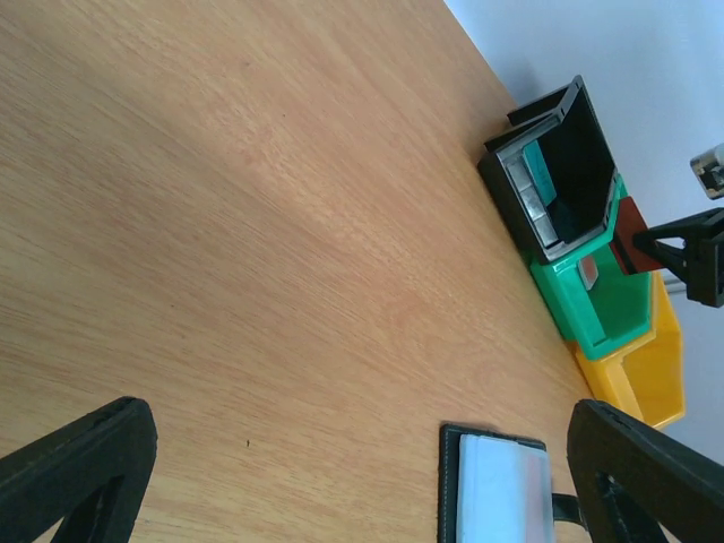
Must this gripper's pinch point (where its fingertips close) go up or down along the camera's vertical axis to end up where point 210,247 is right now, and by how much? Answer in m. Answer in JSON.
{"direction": "up", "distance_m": 0.043}

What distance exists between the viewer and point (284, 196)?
0.241m

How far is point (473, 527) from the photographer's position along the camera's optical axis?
27.8 centimetres

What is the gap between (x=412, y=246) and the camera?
12.43 inches

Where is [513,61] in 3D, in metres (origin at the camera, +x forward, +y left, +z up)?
(0.521, -0.183, 0.245)

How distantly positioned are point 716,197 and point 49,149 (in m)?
0.473

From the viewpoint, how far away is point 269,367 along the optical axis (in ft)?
0.692

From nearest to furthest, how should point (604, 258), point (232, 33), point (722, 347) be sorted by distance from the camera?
1. point (232, 33)
2. point (604, 258)
3. point (722, 347)

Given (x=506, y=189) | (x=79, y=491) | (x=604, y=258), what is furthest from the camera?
(x=604, y=258)

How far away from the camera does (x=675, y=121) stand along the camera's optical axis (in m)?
0.549

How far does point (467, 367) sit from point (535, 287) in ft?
0.544

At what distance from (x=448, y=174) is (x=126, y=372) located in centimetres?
29.3

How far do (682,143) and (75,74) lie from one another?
675 mm

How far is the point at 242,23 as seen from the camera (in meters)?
0.248

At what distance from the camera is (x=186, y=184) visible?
201 mm

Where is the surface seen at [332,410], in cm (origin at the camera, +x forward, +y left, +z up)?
(23.2, 1.4, -7.4)

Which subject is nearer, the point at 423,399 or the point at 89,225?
the point at 89,225

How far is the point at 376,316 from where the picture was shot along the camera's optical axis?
27.3 cm

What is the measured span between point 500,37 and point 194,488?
529 millimetres

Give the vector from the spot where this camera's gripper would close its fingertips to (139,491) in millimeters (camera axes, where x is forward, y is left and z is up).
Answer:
(-7, 45, -11)

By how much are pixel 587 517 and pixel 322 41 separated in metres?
0.299

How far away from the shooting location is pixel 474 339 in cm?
34.8

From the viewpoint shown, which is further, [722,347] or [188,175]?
[722,347]

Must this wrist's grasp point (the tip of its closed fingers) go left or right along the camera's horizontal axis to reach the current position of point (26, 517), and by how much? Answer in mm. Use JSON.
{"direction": "left", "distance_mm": 46}

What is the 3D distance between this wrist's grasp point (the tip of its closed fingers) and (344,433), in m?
0.149

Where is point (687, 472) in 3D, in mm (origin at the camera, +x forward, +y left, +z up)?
(64, -48, -30)

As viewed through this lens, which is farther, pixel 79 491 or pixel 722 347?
pixel 722 347
